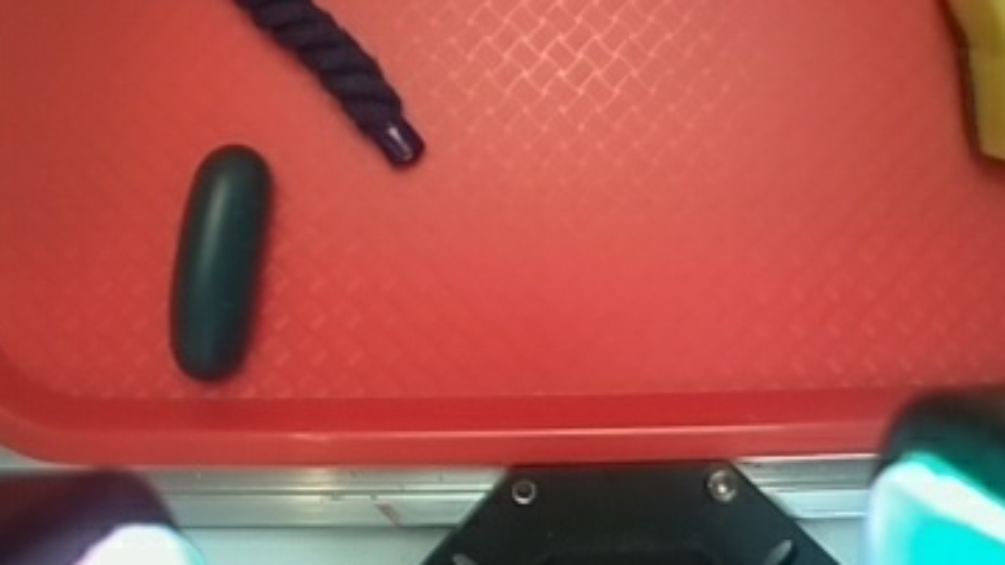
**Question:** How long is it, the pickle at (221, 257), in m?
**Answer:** 0.076

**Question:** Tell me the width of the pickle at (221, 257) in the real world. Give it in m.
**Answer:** 0.026

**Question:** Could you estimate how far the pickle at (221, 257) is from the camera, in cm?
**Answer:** 29.5

